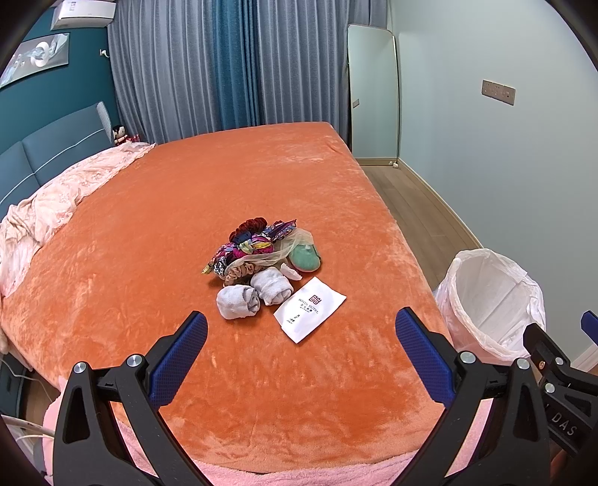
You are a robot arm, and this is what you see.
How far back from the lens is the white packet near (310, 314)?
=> 13 in
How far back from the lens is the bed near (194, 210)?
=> 25 in
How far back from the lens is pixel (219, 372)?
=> 11 in
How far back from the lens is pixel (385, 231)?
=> 20 in
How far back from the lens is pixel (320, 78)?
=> 65 in
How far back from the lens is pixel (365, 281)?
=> 15 in
